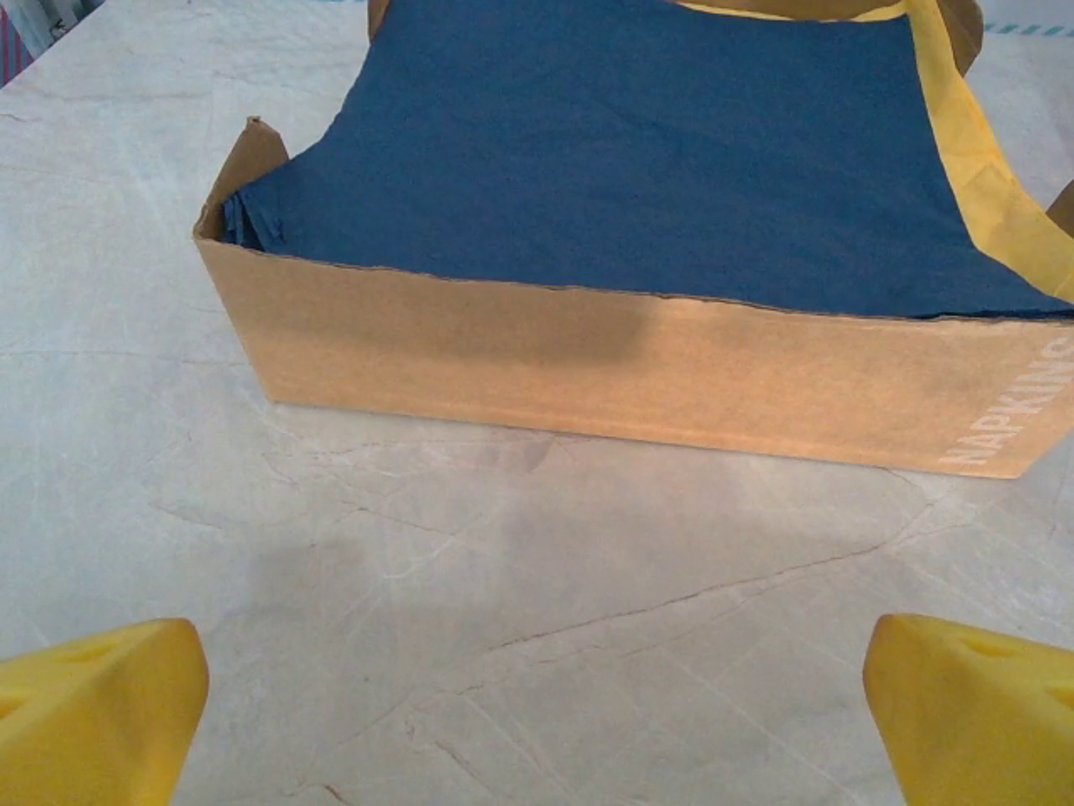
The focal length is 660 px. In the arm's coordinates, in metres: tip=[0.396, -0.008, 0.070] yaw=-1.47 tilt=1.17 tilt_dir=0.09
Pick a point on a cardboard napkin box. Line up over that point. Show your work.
Cardboard napkin box: at (638, 360)
Where the gripper would land: (523, 748)
Gap right in the picture ≈ 0.024 m
Gap up in the picture ≈ 0.070 m
Picture right, in the arm's axes = (cos(yaw), sin(yaw)) = (cos(-1.47), sin(-1.47)) = (0.101, -0.995)
Picture up, in the arm's axes = (-sin(yaw), cos(yaw)) = (0.995, 0.101)
Move = gap right × picture right + gap up × picture up = 0.024 × (0.101, -0.995) + 0.070 × (0.995, 0.101) = (0.072, -0.017) m
New position = tip + move = (0.396, -0.008) + (0.072, -0.017) = (0.468, -0.025) m
Length of the move = √(0.072² + (-0.017)²) = 0.074 m
Already lined up (within 0.02 m)? 0.074 ≥ 0.02, so no
